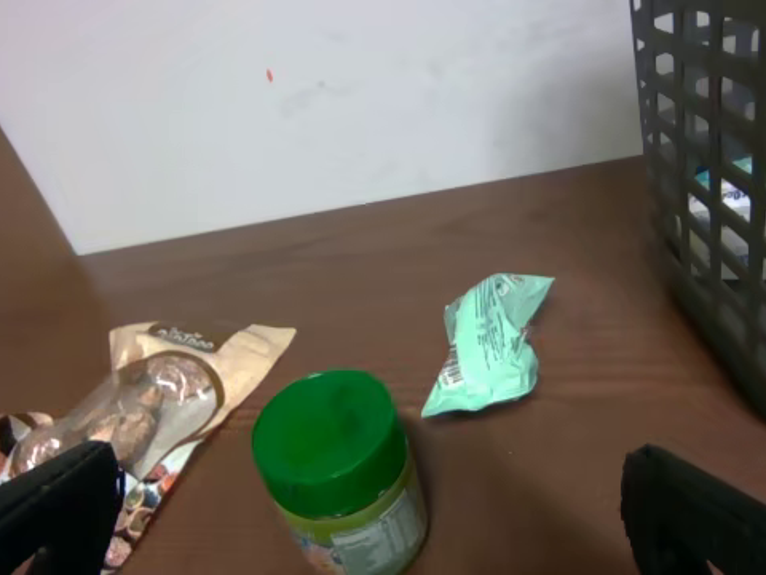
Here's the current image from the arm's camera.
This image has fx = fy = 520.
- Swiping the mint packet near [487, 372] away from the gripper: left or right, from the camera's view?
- right
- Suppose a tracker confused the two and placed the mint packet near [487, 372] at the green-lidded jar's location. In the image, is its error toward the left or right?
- left
